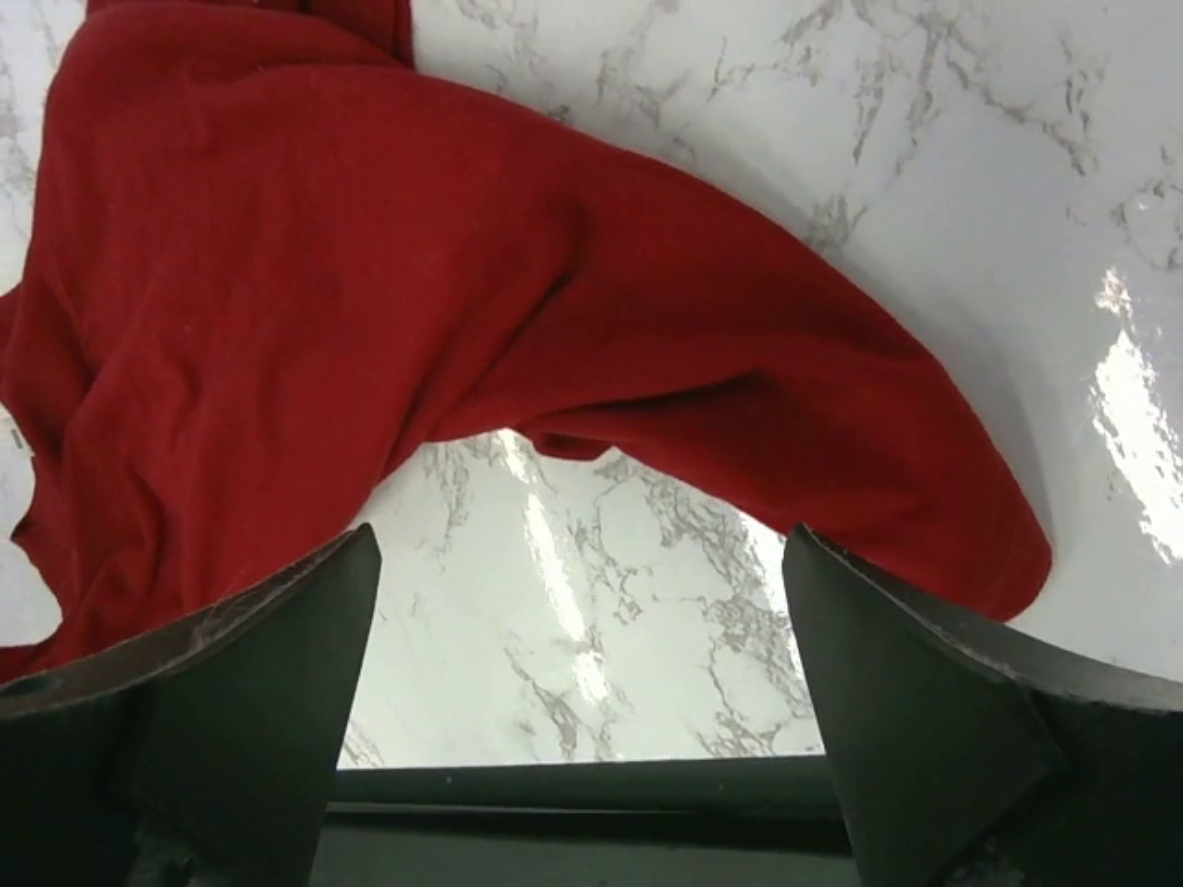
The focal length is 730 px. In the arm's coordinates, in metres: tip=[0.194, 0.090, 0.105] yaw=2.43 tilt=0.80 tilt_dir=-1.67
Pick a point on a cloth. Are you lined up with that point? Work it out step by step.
Cloth: at (318, 259)
Where the gripper would land if it went straight down: (712, 463)
Error right in the picture ~ -0.158 m
Error up in the picture ~ 0.061 m
Picture right, in the arm's axes = (cos(yaw), sin(yaw)) = (cos(2.43), sin(2.43)) = (-0.757, 0.653)
Picture up, in the arm's axes = (-sin(yaw), cos(yaw)) = (-0.653, -0.757)
Move = error right * picture right + error up * picture up = -0.158 * (-0.757, 0.653) + 0.061 * (-0.653, -0.757) = (0.080, -0.149) m
Goal = tip + move = (0.194, 0.090) + (0.080, -0.149) = (0.274, -0.059) m
Length of the move = sqrt(0.080**2 + (-0.149)**2) = 0.169 m
Lined up (within 0.02 m)? 0.169 >= 0.02, so no
